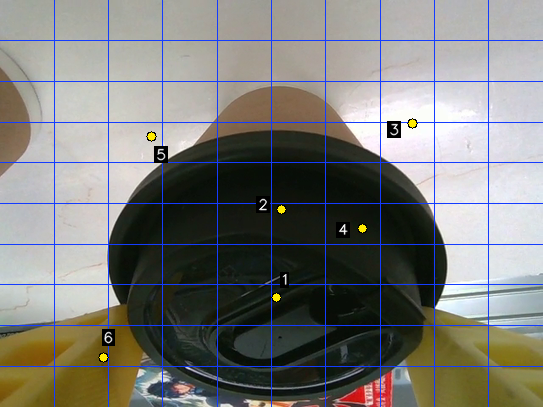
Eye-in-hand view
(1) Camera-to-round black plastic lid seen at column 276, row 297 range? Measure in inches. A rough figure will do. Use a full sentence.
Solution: The round black plastic lid seen at column 276, row 297 has a depth from the camera of 3 in.
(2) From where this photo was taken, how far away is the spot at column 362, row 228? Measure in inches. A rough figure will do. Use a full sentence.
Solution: From the lens, the spot at column 362, row 228 is about 3 in away.
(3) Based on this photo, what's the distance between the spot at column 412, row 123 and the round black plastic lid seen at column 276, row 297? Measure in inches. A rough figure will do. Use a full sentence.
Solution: The segment joining the spot at column 412, row 123 and the round black plastic lid seen at column 276, row 297 has a length of 5 in.
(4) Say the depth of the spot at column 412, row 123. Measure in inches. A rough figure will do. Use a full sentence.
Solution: In this image, the depth of the spot at column 412, row 123 is roughly 6 in.
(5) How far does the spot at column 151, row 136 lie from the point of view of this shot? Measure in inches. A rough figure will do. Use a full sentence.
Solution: The z-distance from the camera to the spot at column 151, row 136 is 7 in.
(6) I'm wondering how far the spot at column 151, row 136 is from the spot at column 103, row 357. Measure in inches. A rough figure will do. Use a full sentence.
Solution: A string stretched from the spot at column 103, row 357 to the spot at column 151, row 136 would measure 5 in.
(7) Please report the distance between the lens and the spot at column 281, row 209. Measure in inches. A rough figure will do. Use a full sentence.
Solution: The spot at column 281, row 209 has a depth from the camera of 3 in.
